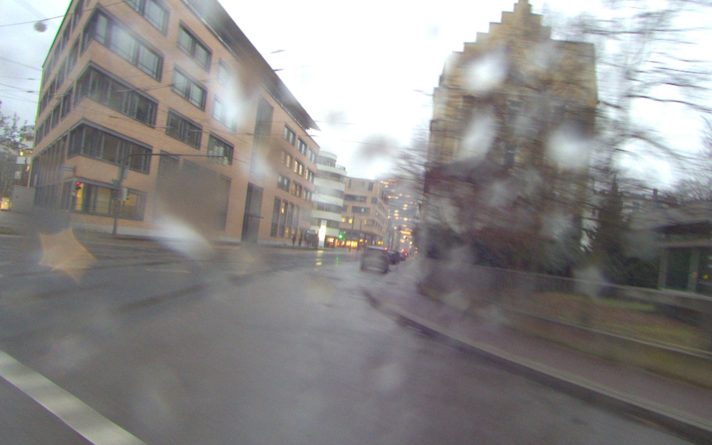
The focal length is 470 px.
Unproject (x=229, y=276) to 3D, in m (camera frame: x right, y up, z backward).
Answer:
(-3.90, -1.63, -14.79)

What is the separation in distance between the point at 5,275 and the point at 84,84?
1082 inches

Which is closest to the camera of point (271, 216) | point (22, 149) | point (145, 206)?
point (22, 149)

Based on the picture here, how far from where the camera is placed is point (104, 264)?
44.8ft

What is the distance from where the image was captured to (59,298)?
25.5 ft

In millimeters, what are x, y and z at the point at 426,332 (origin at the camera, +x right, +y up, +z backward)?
(1432, -2169, -9392)

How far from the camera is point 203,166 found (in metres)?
46.6

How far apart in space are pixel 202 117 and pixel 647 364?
4439cm

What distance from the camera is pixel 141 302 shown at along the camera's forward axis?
331 inches

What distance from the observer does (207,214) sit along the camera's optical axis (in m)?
49.0

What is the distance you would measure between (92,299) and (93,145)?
1097 inches

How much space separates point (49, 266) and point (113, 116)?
80.9 feet

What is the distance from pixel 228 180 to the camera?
53.3 m

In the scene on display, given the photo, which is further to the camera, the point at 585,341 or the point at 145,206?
the point at 145,206

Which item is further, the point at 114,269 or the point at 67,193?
the point at 67,193

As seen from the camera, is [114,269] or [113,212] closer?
[114,269]

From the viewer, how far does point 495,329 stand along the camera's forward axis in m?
9.60

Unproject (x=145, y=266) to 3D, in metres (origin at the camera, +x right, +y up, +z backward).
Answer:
(-6.26, -1.29, -14.43)

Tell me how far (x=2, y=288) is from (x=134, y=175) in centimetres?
3024

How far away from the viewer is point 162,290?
1004 centimetres

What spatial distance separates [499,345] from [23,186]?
197ft

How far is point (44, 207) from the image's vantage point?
44.9m

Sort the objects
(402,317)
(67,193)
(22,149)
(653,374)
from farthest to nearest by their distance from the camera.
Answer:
(67,193) > (22,149) > (402,317) > (653,374)
